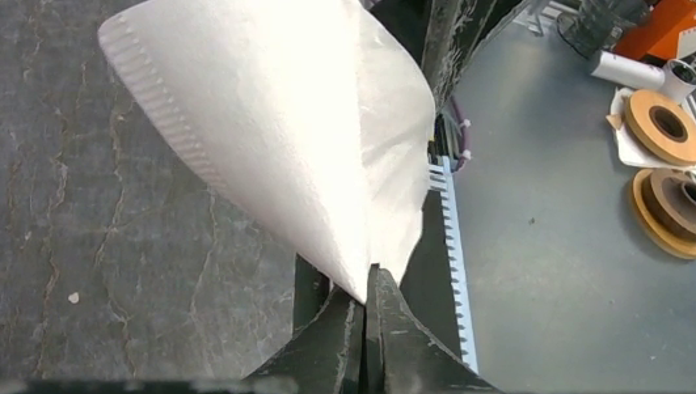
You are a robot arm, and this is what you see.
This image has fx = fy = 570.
Operator: What's the depth of the spot at [203, 18] in this frame?
Robot: Maybe 0.119 meters.
Operator: Which one is less deep in the scene, the spot at [673, 352] or the spot at [279, 344]?
Robot: The spot at [279, 344] is closer.
Operator: Estimate the real-world distance between the spot at [610, 288] and the spot at [279, 344].
Robot: About 0.349 meters apart.
Operator: Which would the camera see as farther away: the spot at [553, 217] or the spot at [206, 117]?
Robot: That would be the spot at [553, 217].
Operator: From the camera, how far is the spot at [670, 47]?
Robot: Around 0.752 meters.
